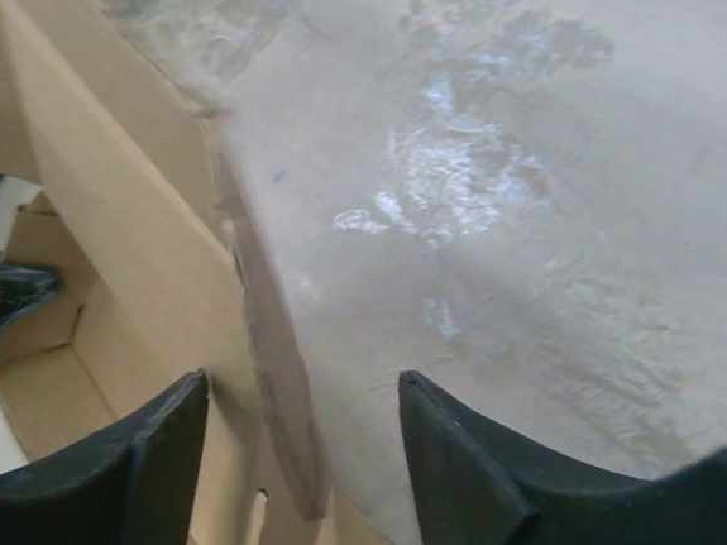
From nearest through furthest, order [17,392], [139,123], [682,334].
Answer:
[139,123] < [682,334] < [17,392]

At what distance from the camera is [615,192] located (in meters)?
0.27

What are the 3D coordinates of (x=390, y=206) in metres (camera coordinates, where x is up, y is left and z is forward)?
(0.037, -0.014, 0.311)

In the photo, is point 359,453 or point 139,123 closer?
point 139,123

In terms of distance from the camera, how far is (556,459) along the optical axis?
0.09m

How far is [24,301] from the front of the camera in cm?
25.7

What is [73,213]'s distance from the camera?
212mm

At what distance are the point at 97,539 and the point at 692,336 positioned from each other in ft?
0.80

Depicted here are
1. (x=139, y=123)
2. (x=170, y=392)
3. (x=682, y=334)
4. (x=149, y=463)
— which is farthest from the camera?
(x=682, y=334)

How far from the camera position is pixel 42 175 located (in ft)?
0.74

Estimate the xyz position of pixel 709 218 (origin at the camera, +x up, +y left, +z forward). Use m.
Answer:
(0.024, -0.151, 0.255)

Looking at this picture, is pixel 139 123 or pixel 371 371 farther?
pixel 371 371

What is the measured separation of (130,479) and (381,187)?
0.824 ft

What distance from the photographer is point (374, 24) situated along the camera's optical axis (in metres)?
0.35

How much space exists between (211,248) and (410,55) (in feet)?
0.80

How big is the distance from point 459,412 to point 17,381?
265mm

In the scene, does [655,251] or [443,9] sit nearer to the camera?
[655,251]

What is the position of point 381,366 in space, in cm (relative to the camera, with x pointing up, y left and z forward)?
(-4.8, -0.8, 28.6)

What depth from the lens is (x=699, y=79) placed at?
274 mm

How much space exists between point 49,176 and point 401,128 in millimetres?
191

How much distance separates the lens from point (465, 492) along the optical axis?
0.09 m

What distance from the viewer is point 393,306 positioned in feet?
0.96

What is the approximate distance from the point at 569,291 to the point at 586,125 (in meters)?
0.09
